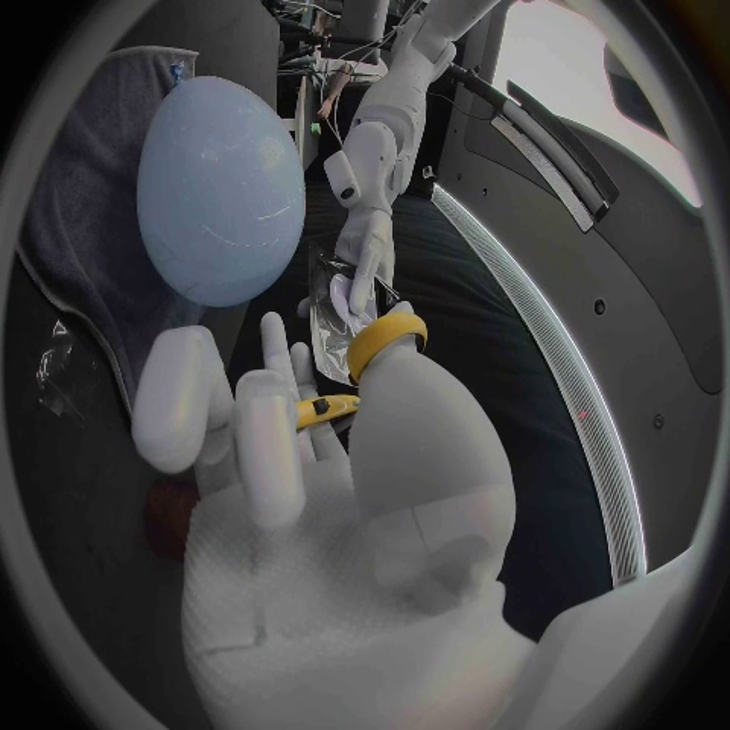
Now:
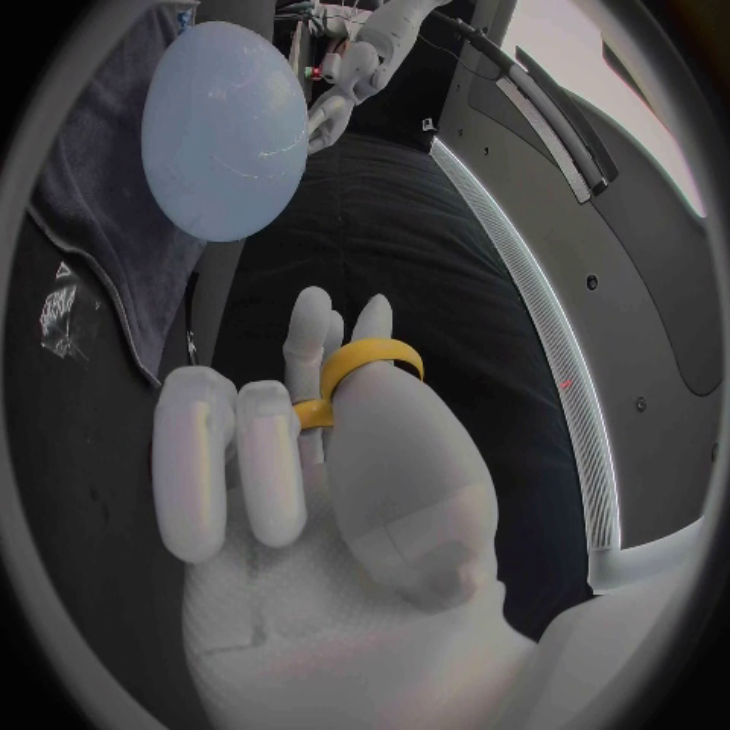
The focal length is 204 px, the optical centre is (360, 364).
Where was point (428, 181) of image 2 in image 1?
[430, 228]
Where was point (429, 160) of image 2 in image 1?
[431, 207]
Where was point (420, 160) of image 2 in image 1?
[422, 207]
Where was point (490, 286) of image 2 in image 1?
[498, 326]
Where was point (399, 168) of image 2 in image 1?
[402, 217]
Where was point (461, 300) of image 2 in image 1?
[470, 344]
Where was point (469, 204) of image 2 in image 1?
[471, 246]
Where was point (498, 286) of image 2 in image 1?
[505, 325]
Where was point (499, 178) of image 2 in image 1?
[499, 216]
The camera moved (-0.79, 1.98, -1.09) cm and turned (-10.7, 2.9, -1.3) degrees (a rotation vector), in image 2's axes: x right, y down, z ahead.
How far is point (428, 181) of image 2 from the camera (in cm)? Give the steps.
Same point in image 1: (430, 228)
Lens distortion: too large to triangulate
Depth by eye ≈ 168.2 cm
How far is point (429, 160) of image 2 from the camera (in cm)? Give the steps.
Same point in image 1: (431, 207)
Lens distortion: too large to triangulate
Depth by eye ≈ 208.7 cm
